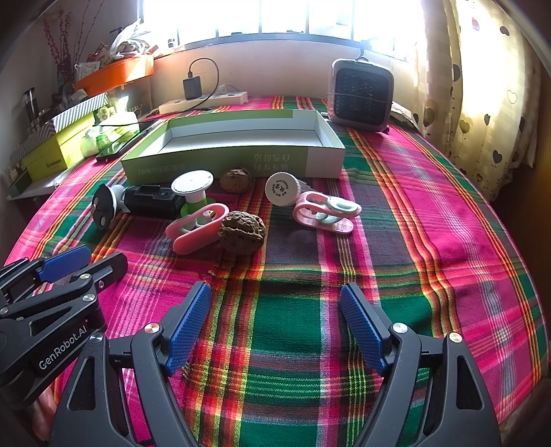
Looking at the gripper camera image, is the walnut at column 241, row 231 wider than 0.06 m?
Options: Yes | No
No
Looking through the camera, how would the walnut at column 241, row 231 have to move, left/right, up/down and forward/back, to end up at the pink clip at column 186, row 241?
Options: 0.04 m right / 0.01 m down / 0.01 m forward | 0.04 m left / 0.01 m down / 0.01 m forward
0.04 m left / 0.01 m down / 0.01 m forward
